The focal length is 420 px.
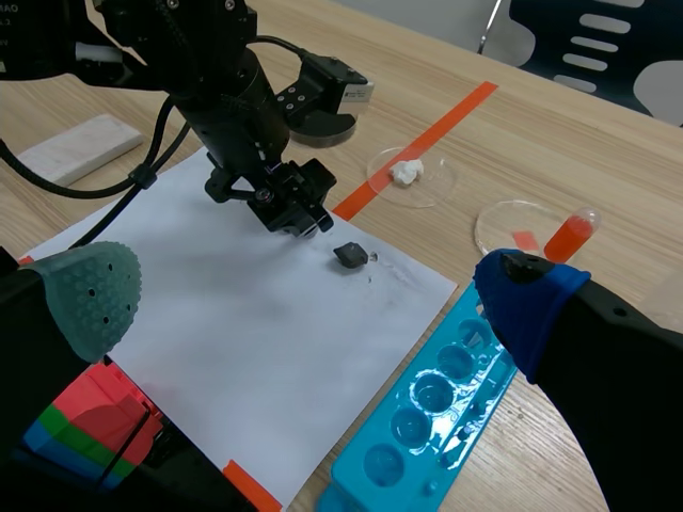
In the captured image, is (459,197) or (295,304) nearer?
(295,304)

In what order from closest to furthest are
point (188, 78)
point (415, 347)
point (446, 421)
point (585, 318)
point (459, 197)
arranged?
point (585, 318) < point (188, 78) < point (446, 421) < point (415, 347) < point (459, 197)

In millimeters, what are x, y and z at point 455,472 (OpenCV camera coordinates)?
(60, 123, 233)

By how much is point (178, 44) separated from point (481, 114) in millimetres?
401

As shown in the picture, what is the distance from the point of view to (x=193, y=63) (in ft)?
0.655

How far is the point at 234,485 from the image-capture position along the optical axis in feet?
0.809

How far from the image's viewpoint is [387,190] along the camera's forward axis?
16.25 inches

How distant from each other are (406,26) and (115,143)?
3.505ft

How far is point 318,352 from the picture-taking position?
30.1cm

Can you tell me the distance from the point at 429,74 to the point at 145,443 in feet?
1.725

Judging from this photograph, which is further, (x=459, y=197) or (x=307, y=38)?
(x=307, y=38)

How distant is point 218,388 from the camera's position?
0.282 metres

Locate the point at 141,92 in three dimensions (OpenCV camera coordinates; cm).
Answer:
(-25.2, -19.7, 50.3)

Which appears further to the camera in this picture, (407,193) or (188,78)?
(407,193)

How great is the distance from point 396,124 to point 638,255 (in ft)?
0.918

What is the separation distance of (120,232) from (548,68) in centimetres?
118.7

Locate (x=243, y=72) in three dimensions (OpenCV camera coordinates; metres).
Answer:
(-0.057, -0.099, 0.225)

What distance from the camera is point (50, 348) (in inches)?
3.33

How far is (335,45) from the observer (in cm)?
59.9

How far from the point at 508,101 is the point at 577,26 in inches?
27.97

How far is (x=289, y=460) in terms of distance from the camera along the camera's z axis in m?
0.256

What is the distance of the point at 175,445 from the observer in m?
0.262

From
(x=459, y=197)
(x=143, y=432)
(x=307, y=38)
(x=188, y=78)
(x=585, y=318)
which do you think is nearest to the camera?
(x=585, y=318)
